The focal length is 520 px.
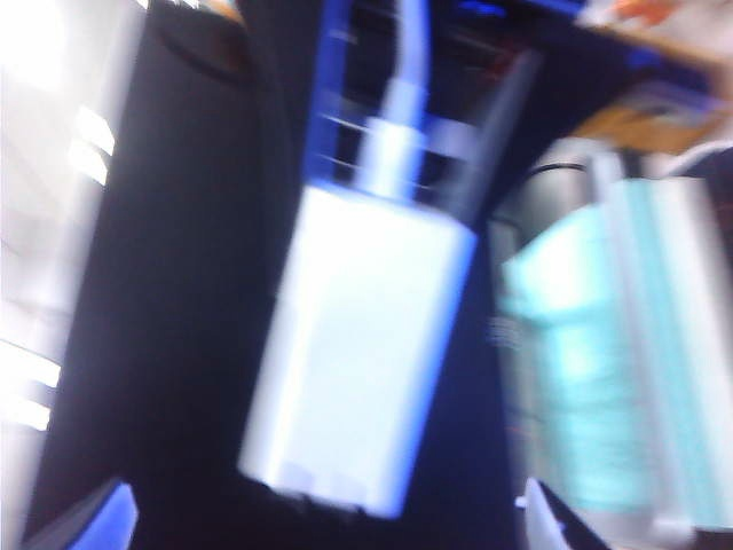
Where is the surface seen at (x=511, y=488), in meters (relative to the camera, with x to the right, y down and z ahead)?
(0.093, 0.146, 0.360)

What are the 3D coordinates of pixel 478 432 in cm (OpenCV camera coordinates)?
(7.2, 11.1, 37.0)

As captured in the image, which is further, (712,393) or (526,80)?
(712,393)

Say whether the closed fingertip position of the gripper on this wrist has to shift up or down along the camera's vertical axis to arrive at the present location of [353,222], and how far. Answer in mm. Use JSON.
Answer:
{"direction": "up", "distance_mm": 49}

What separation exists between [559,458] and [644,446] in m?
0.105

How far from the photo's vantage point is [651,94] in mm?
143

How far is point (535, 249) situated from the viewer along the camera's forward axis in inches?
21.39

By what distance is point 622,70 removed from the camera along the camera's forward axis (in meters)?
0.120

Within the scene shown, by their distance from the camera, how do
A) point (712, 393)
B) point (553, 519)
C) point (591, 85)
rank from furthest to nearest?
1. point (712, 393)
2. point (591, 85)
3. point (553, 519)

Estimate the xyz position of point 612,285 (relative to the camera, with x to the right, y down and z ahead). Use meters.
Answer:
(0.190, 0.008, 0.421)

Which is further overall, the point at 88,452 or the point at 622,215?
the point at 622,215

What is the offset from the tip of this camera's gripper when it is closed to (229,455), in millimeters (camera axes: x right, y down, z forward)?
(-82, 73, 229)

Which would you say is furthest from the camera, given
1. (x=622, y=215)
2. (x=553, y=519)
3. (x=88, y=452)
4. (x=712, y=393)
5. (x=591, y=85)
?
(x=622, y=215)

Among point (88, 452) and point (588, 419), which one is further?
point (588, 419)

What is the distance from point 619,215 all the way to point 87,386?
39.8cm

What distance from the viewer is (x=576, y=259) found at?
18.46 inches

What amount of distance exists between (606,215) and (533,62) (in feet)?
1.142

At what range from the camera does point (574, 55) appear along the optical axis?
11.9 cm

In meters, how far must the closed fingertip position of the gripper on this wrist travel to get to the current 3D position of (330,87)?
0.088

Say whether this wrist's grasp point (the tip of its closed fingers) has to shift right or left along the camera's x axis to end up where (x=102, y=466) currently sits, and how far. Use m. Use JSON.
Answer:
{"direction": "left", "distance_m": 0.150}

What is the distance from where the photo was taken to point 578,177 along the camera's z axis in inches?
25.75

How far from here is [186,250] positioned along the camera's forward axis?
1.202 feet

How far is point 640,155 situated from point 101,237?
469 millimetres

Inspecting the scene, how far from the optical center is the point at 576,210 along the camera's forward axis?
64.8 cm

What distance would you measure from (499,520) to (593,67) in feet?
1.030

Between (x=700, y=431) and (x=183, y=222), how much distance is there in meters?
0.377

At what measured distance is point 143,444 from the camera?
1.032 feet
